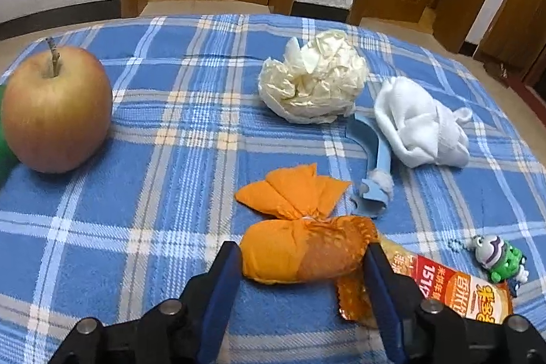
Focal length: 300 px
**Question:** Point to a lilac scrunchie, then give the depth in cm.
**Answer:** lilac scrunchie not found

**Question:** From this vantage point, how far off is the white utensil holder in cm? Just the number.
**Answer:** white utensil holder not visible

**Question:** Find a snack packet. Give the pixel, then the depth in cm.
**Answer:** (455, 296), 11.6 centimetres

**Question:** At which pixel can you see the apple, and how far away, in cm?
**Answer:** (56, 109), 9.9 centimetres

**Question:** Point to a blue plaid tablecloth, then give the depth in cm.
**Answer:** (113, 268), 10.9 centimetres

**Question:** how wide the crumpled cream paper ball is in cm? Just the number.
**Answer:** 6.8

